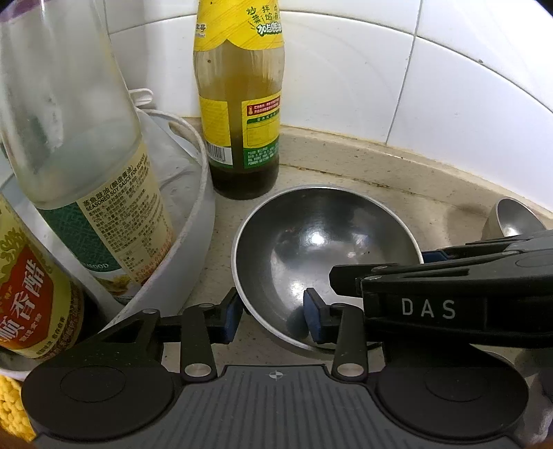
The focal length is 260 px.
Where in the image can you see a yellow-labelled bottle? It may not be in the frame, in which case answer "None". 238,104
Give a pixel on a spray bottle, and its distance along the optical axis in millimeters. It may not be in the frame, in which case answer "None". None
